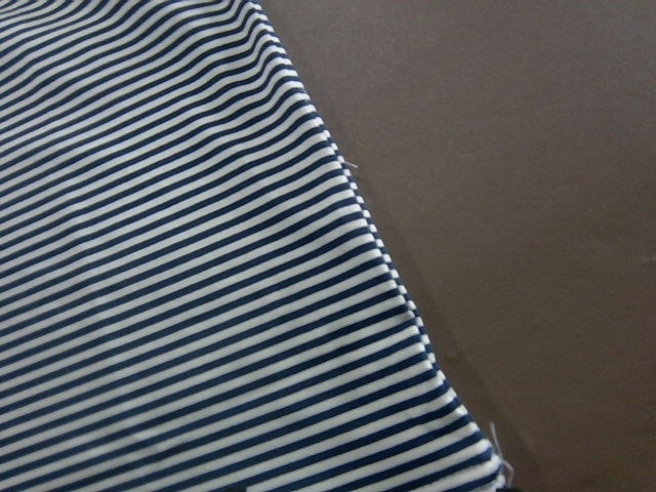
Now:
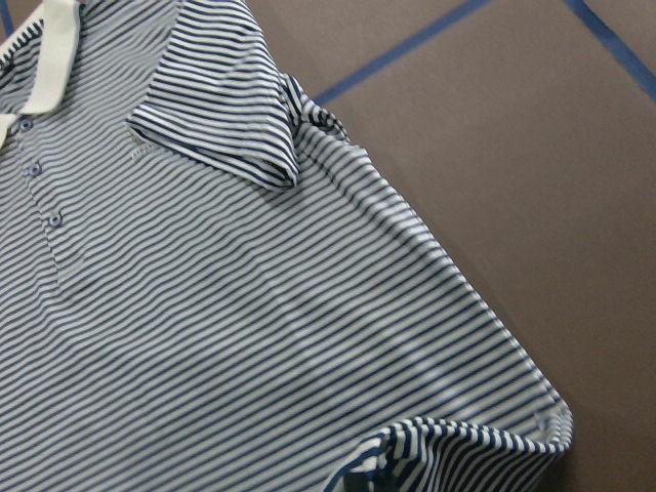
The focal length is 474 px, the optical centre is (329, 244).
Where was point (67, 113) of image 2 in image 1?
out of view
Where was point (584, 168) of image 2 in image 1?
out of view
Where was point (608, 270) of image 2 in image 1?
out of view
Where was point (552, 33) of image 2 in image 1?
out of view
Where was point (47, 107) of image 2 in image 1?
out of view
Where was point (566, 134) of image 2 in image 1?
out of view
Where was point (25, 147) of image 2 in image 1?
out of view
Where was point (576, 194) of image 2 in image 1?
out of view
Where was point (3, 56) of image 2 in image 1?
out of view
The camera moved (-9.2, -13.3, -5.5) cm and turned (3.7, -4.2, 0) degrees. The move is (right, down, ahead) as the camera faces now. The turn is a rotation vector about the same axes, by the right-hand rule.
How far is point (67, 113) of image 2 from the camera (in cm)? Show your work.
Match in image 1: out of view, so can't triangulate
Depth ≈ 40.2 cm
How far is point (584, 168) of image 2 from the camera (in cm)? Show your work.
Match in image 1: out of view, so can't triangulate
Depth ≈ 28.2 cm
